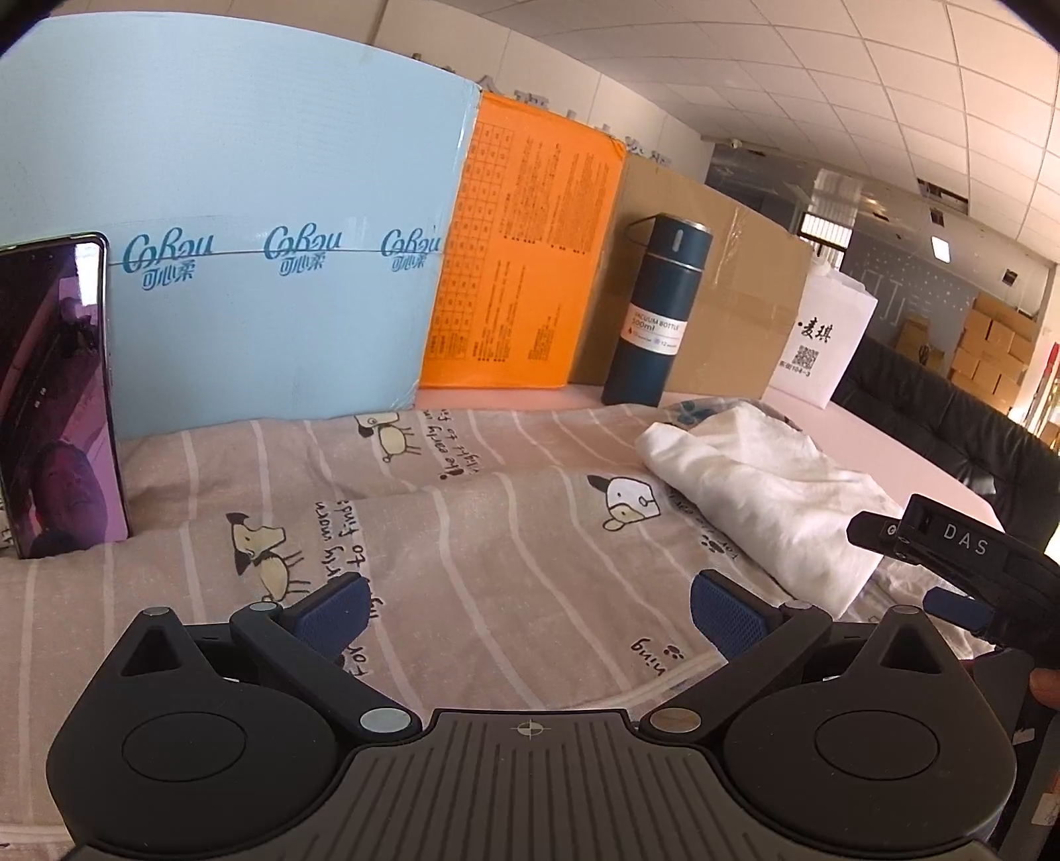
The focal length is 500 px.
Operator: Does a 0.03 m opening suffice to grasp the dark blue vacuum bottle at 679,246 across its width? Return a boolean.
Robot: false
